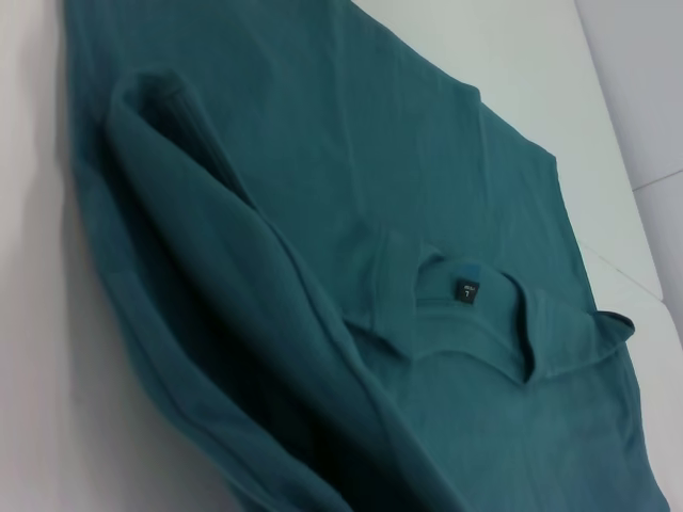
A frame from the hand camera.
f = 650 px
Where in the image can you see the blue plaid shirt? No blue plaid shirt in view.
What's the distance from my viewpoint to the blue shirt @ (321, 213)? 13.5 inches.
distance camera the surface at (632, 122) 39.7 inches.
